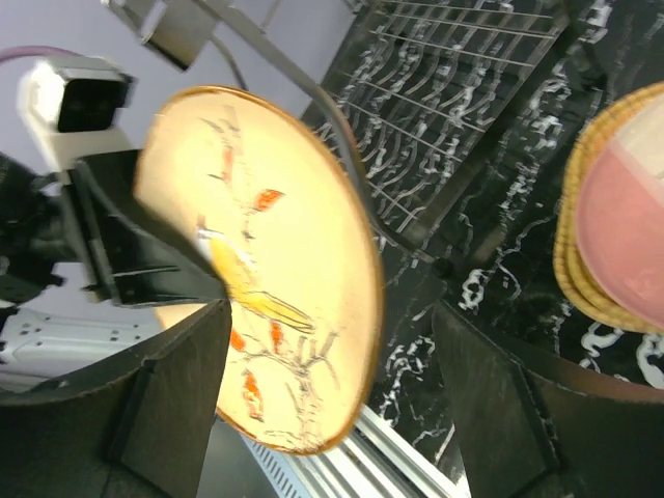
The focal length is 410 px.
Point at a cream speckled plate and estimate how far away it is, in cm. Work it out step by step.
Pixel: (241, 176)
Edges: (205, 87), (340, 438)
Apparent size = √((340 − 205)² + (438 − 87)²) = 376 px
Real size ≈ 17.7 cm
Distance = focal length × real size ÷ apparent size = 410 × 17.7 ÷ 376 = 19.3 cm
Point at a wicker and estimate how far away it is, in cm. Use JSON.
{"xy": [579, 287], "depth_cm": 31.5}
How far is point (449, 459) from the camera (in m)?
0.397
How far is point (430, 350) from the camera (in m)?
0.455
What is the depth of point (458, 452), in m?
0.393
